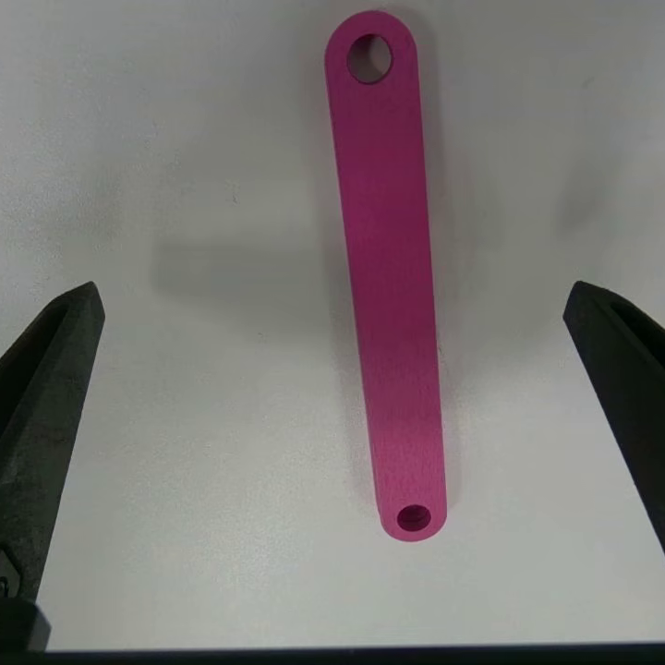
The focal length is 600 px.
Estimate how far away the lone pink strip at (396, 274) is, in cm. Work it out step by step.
Physical span ≈ 1.8 cm
Edges: (350, 279), (432, 272)
Span in pixels = √((432 - 350)² + (279 - 272)²) = 82 px
Depth = focal length · physical span / span in pixels = 600 · 1.8 / 82 = 13.2 cm
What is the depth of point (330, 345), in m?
0.145
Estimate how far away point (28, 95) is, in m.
0.122
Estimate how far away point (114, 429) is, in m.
0.154
